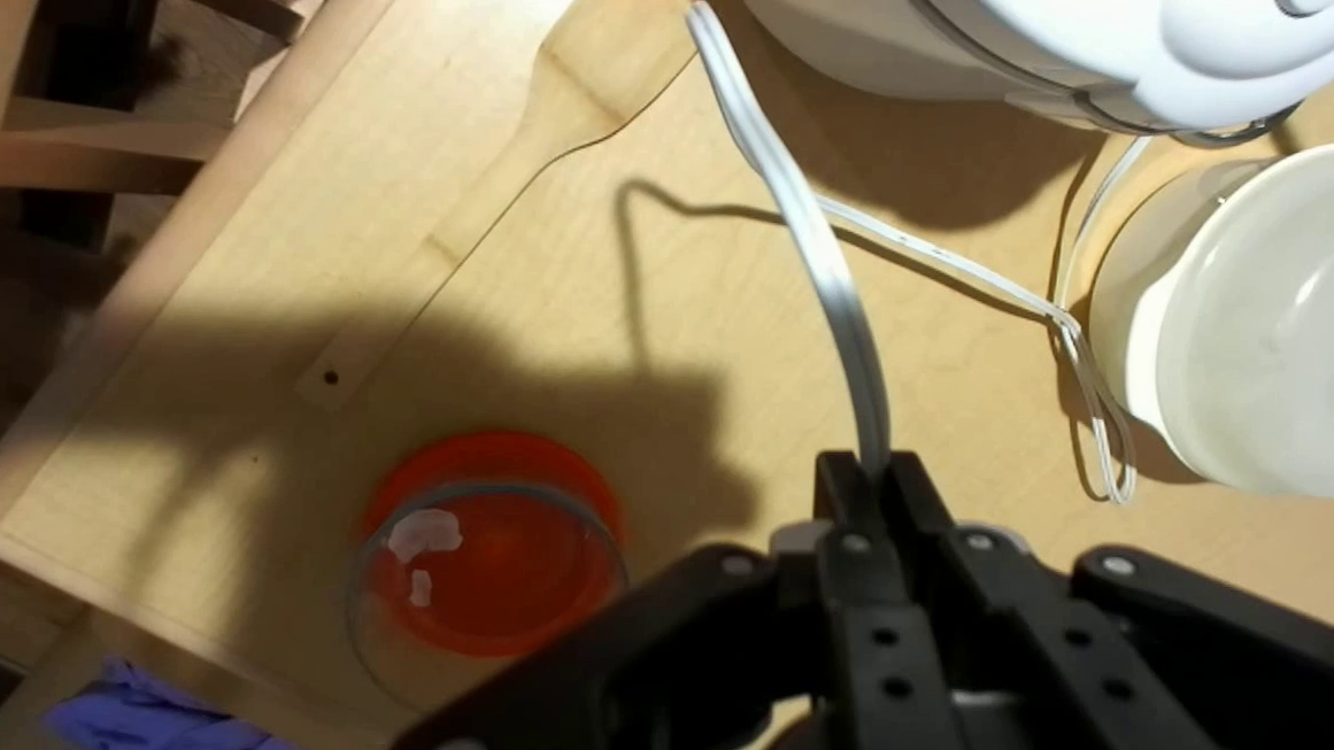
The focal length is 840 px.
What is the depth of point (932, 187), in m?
0.526
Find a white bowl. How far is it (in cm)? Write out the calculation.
Position in the image: (1292, 322)
Endpoints: (1265, 161), (1265, 493)
Apparent span = 493 − 161 = 332 px
Real span ≈ 19.5 cm
Distance from the camera = focal length × real span ÷ apparent span = 840 × 19.5 ÷ 332 = 49.3 cm
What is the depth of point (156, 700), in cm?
76.7
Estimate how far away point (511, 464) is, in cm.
51.2
